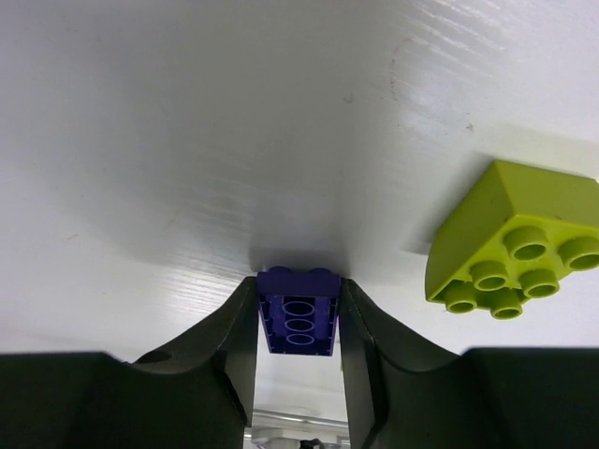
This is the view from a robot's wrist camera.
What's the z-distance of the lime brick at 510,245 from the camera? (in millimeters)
90
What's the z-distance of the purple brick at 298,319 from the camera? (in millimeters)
151
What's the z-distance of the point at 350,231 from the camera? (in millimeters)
123
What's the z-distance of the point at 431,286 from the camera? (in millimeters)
118
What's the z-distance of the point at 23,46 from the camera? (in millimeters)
77
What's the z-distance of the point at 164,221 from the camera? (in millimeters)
123
